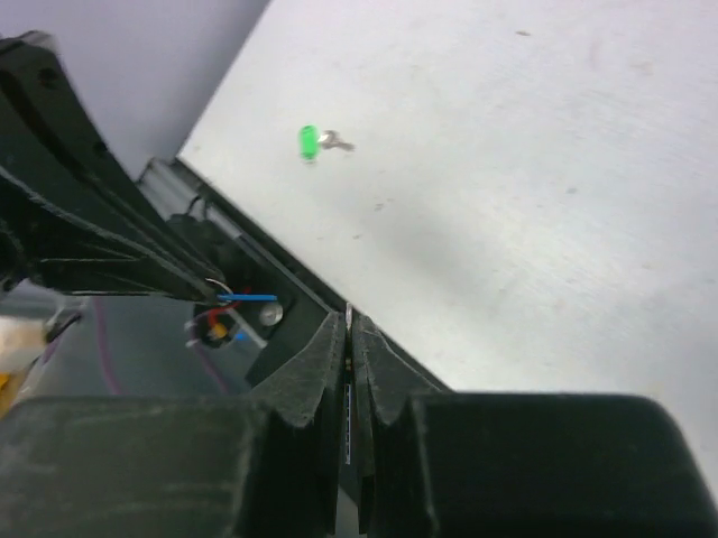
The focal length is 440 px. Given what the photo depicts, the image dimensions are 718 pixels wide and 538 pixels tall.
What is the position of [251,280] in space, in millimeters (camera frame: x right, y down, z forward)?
(-135, 17, 569)

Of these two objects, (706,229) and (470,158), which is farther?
(470,158)

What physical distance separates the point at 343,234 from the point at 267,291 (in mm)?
124

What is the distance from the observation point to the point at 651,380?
35.7 centimetres

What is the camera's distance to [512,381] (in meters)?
0.408

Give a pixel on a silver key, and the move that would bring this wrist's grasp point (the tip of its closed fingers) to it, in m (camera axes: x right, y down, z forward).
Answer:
[310, 142], offset (-0.058, -0.181, 0.425)

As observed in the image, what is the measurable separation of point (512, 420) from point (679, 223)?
16.80 inches

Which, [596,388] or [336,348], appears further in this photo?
[596,388]

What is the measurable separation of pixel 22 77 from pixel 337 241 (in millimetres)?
385

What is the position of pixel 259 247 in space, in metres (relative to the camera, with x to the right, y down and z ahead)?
(-0.128, -0.027, 0.586)

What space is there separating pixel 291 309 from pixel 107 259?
1.126 feet

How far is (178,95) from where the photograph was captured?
698 mm

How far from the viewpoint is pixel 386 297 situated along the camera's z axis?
48.6 centimetres

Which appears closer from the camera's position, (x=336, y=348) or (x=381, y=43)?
(x=336, y=348)

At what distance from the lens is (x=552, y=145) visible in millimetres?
429

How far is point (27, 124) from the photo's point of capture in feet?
0.550

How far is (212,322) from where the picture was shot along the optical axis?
0.570 m

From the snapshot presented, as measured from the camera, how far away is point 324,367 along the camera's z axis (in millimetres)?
95
